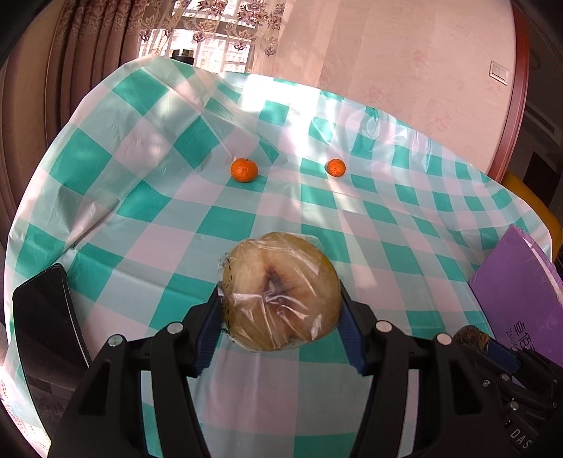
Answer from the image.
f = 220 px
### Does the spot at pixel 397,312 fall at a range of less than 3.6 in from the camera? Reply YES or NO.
NO

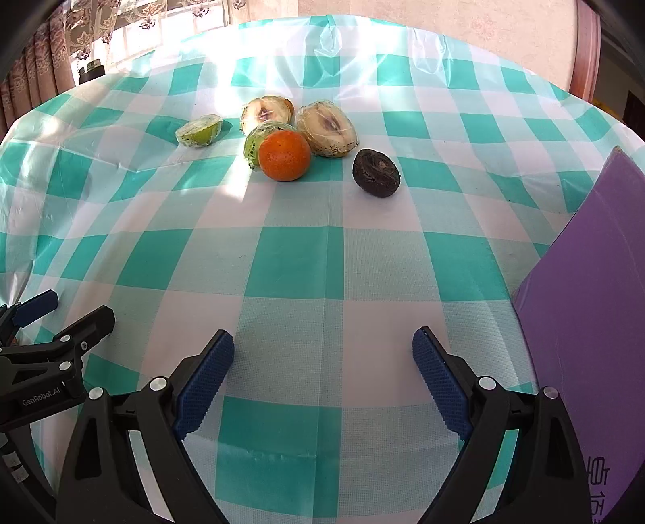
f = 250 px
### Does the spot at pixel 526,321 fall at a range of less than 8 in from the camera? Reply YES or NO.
YES

